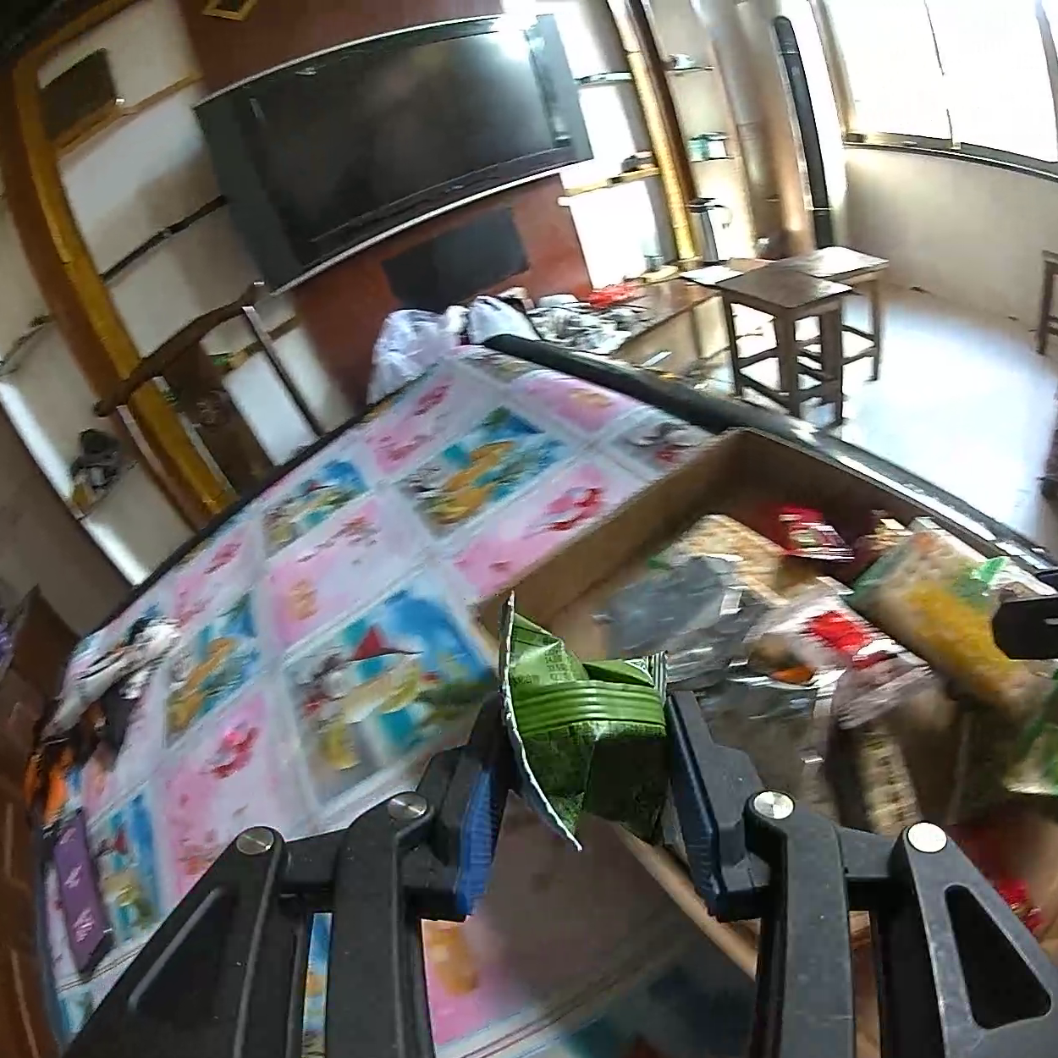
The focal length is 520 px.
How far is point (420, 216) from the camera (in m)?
1.257
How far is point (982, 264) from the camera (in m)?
1.772
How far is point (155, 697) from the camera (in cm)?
35.2
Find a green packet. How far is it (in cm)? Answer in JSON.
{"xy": [585, 727], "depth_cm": 9.5}
